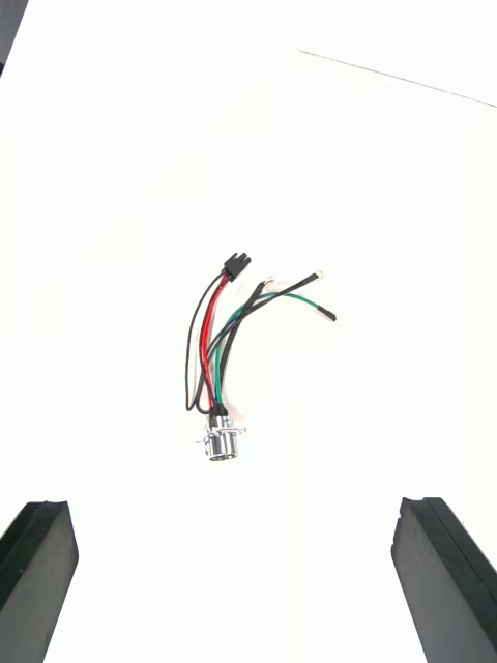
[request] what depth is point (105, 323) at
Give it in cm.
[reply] 34.1 cm, roughly.
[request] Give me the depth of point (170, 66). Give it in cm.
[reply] Roughly 38.5 cm.
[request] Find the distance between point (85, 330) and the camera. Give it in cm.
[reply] 33.9 cm or so.
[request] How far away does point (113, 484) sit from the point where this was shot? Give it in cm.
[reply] It's roughly 32.0 cm from the lens.
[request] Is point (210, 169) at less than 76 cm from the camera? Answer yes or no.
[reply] yes
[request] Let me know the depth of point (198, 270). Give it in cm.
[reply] It's about 35.5 cm away.
